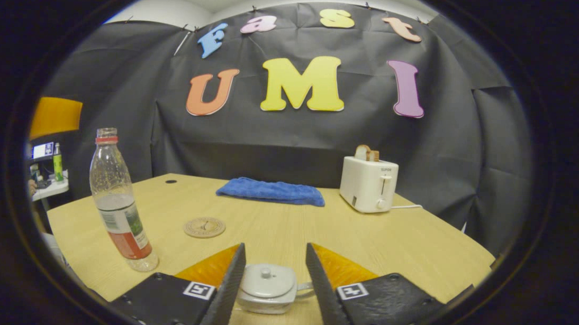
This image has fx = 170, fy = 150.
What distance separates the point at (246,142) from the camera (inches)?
It's 28.6 inches away.
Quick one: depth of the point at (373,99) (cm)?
The depth is 58.9 centimeters.
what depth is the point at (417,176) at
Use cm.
Maybe 58.0 centimeters.
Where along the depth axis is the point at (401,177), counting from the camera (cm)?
The depth is 61.8 centimeters.
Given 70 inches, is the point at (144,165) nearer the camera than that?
yes
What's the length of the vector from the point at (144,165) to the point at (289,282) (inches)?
approx 43.6 inches
